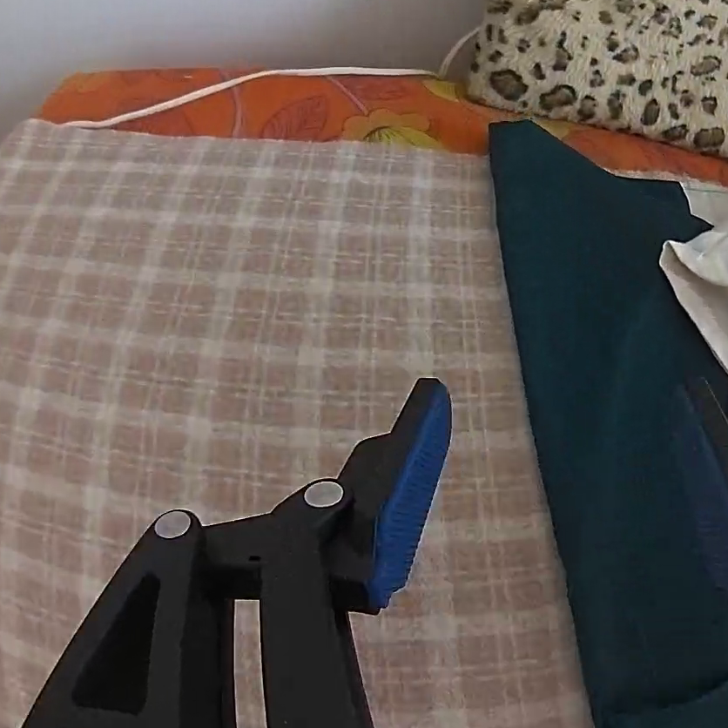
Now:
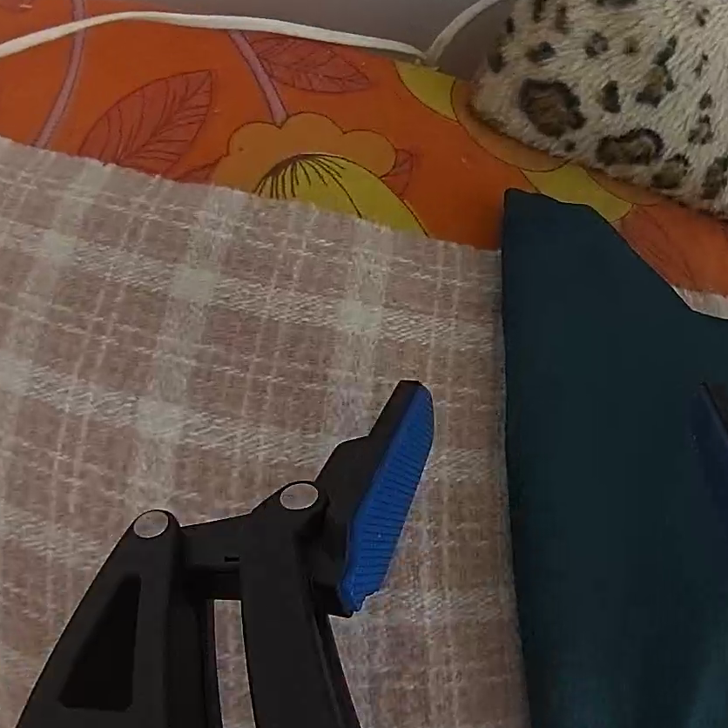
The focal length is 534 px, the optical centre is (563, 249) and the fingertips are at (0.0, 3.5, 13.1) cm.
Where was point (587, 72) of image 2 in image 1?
[522, 60]
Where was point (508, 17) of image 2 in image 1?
[476, 42]
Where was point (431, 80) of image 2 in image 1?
[443, 86]
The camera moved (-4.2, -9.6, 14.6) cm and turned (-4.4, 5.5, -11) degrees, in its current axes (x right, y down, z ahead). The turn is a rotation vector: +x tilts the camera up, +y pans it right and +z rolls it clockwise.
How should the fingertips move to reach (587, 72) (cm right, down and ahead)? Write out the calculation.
Match in image 1: (522, 60)
Lens distortion: small
With the camera's turn undone = (522, 60) rotated by (4.4, -5.5, 11) degrees = (511, 1)
Shift in x = 511 − 587 = -76 px
Pixels from centre = 511 − 563 = -52 px
Depth = (focal length × move right − pixels from centre × move ahead) / shift = (534 × (-4.2) − (-52) × 14.6) / (-76) = (-2242.8 − (-759.2)) / (-76) = -1483.6 / (-76) = 19.5 cm
Right of the camera ≈ 0.9 cm
Down from the camera ≈ -6.7 cm
From the fingertips = (right, down, depth) − fingertips = (0.9, -6.7, 19.5) − (0.0, 3.5, 13.1) = (0.9, -10.2, 6.4) cm
If I closed now, would that point be between the fingertips? no
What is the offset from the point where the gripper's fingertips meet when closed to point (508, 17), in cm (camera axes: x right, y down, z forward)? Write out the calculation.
Match in image 1: (476, 42)
Lens distortion: too large to triangulate
Depth ≈ 18.4 cm
Right of the camera ≈ -2.0 cm
Down from the camera ≈ -8.6 cm
From the fingertips = (right, down, depth) − fingertips = (-2.0, -8.6, 18.4) − (0.0, 3.5, 13.1) = (-2.0, -12.1, 5.3) cm
If I closed now, would that point be between the fingertips? no
